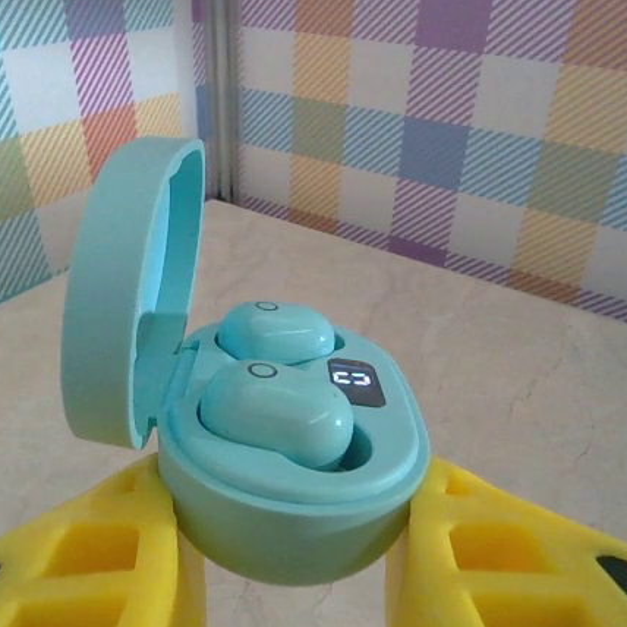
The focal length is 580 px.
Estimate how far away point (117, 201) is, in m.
0.064
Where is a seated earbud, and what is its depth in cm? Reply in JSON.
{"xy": [287, 333], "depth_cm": 9.6}
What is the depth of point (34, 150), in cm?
65.1
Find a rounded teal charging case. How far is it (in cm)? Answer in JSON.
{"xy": [293, 443], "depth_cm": 7.1}
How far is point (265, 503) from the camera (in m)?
0.066
